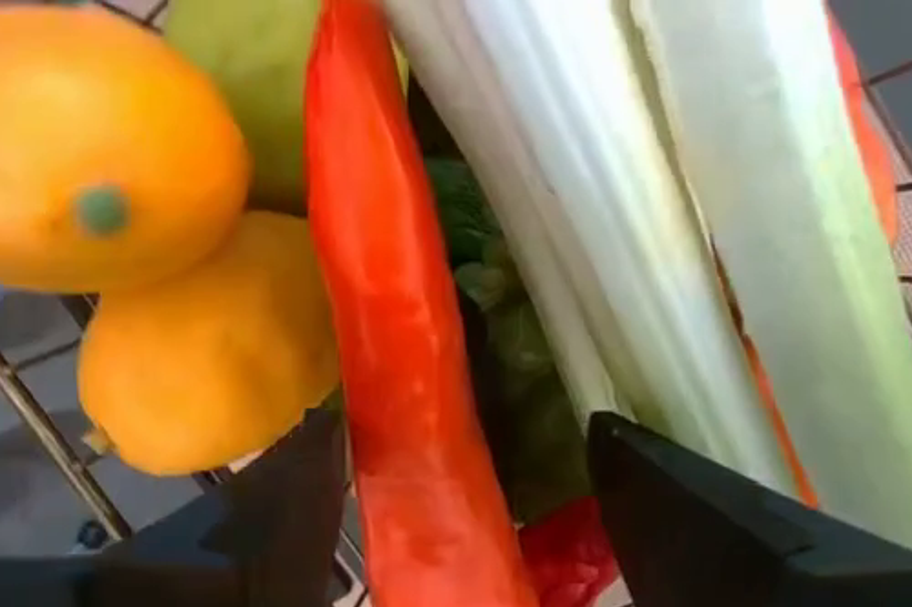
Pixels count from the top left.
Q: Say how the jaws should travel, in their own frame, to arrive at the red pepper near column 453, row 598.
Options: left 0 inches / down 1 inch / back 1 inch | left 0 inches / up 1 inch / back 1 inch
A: left 0 inches / down 1 inch / back 1 inch
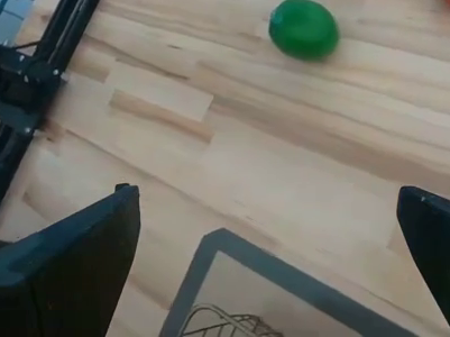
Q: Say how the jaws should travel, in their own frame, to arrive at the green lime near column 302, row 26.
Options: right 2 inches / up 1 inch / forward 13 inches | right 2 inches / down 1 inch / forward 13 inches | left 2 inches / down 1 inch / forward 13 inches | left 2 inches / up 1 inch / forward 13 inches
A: right 2 inches / up 1 inch / forward 13 inches
